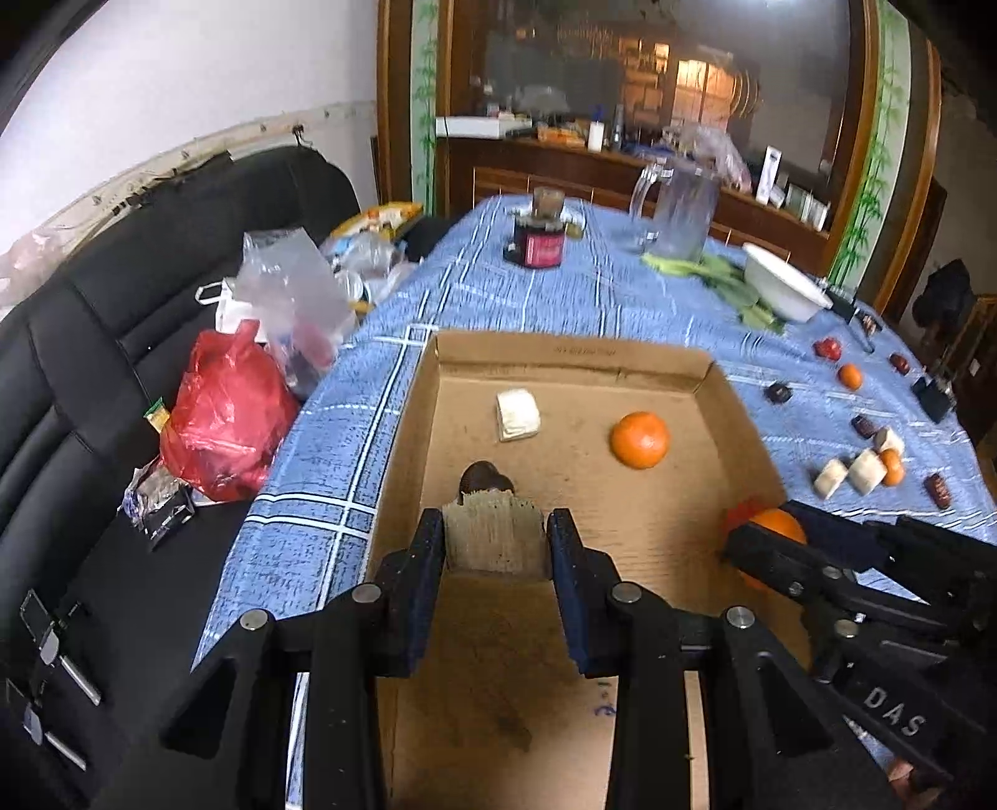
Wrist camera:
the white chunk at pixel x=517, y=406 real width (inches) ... 0.9
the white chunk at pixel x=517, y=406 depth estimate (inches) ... 8.4
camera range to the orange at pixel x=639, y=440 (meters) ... 0.205
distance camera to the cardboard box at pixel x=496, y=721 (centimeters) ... 12.2
